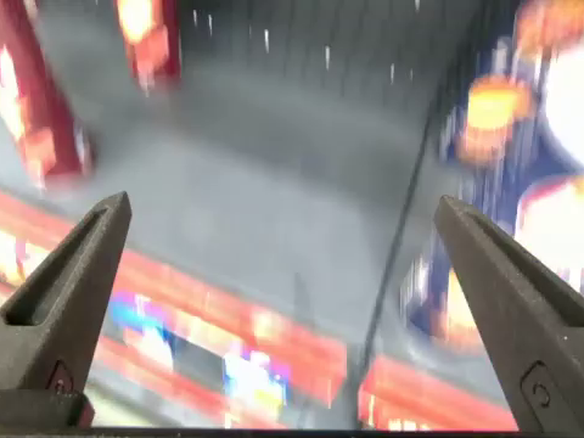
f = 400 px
The surface at (80, 325) sits 0.085 m from the camera.
The surface at (319, 375) is at a depth of 0.316 m.
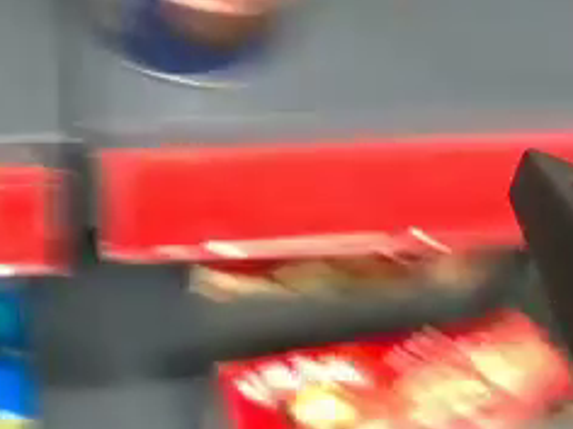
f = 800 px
The surface at (498, 66) sits 0.319 m from the camera.
The surface at (168, 321) is at a depth of 0.680 m.
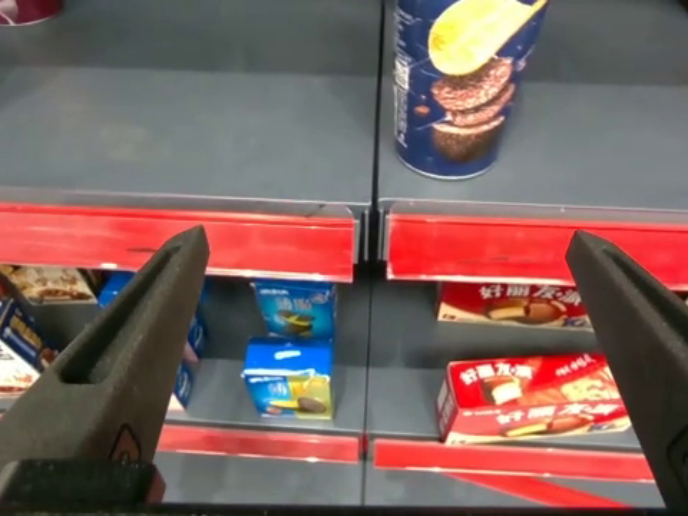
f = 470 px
The surface at (568, 323) sits 0.663 m from the camera.
The surface at (406, 456) is at a depth of 0.605 m.
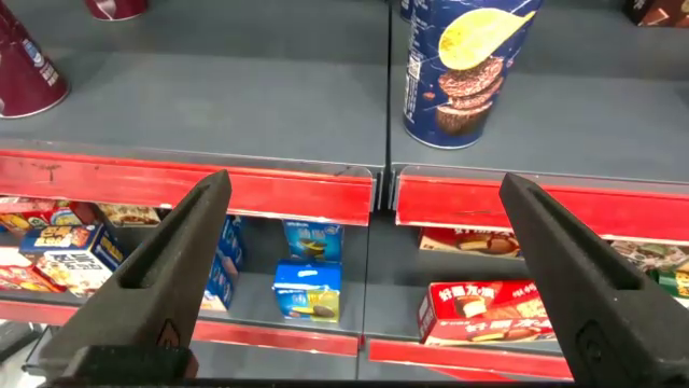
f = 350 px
The surface at (218, 281) sits 0.564 m from the camera.
The surface at (204, 50) is at a depth of 0.372 m.
